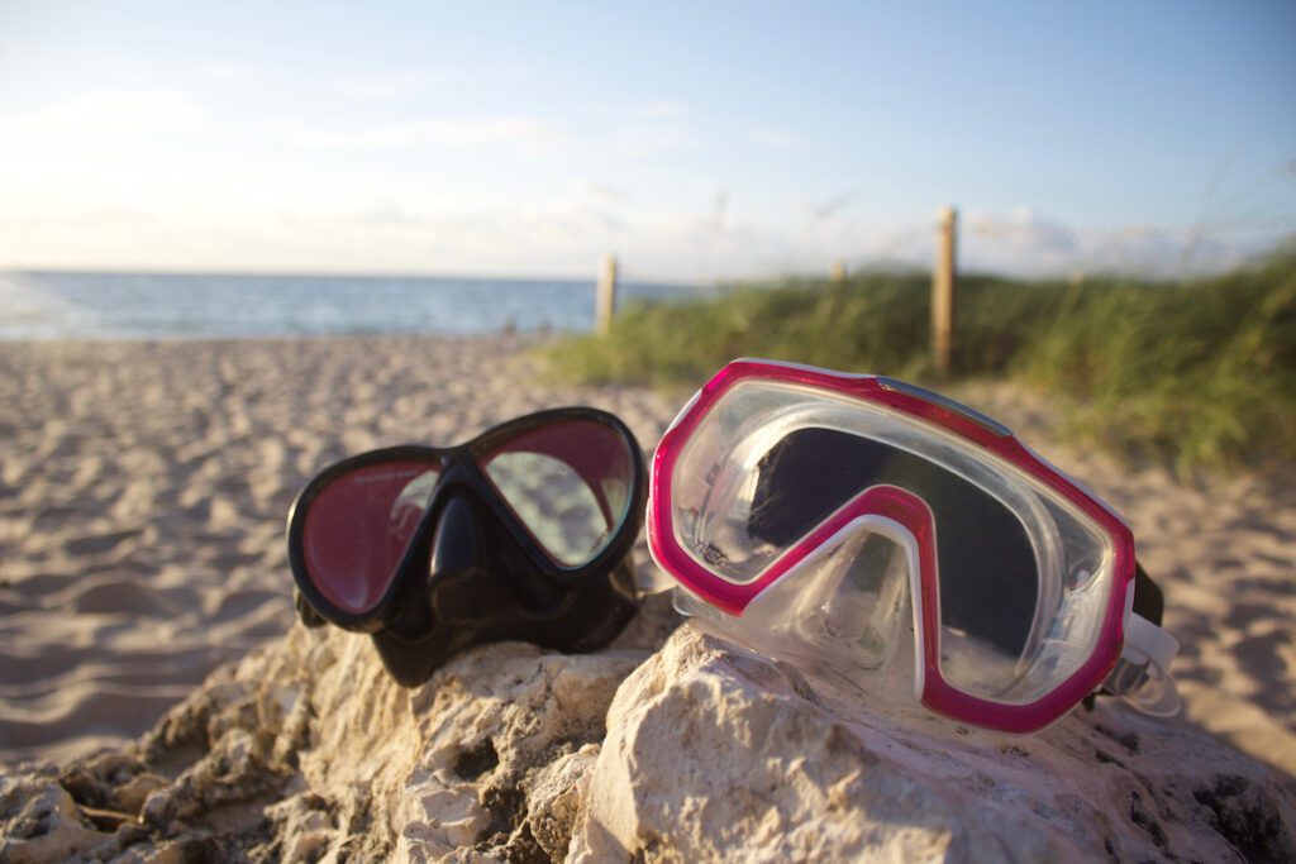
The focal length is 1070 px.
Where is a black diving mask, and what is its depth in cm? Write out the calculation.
Pixel: (475, 540)
Endpoints: (292, 577), (643, 506)
Size in pixels = sqrt((643 - 292)^2 + (577 - 506)^2) = 358 px
Physical size ≈ 14.6 cm
Distance from the camera = focal length * physical size / size in pixels = 1070 * 14.6 / 358 = 43.6 cm
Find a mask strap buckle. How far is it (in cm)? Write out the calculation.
Pixel: (1146, 668)
Endpoints: (1140, 615), (1149, 714)
Size in pixels = sqrt((1149 - 1140)^2 + (714 - 615)^2) = 99 px
Physical size ≈ 3.6 cm
Distance from the camera = focal length * physical size / size in pixels = 1070 * 3.6 / 99 = 38.9 cm
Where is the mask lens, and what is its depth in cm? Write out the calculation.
Pixel: (365, 530)
Endpoints: (324, 596), (406, 462)
Size in pixels = sqrt((406 - 324)^2 + (596 - 462)^2) = 157 px
Physical size ≈ 6.7 cm
Distance from the camera = focal length * physical size / size in pixels = 1070 * 6.7 / 157 = 45.7 cm
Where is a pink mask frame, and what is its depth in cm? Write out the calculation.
Pixel: (909, 524)
Endpoints: (667, 430), (1123, 644)
Size in pixels = sqrt((1123 - 667)^2 + (644 - 430)^2) = 504 px
Physical size ≈ 17.1 cm
Distance from the camera = focal length * physical size / size in pixels = 1070 * 17.1 / 504 = 36.3 cm
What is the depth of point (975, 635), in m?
0.394
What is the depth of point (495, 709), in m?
0.390
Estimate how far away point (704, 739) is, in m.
0.293
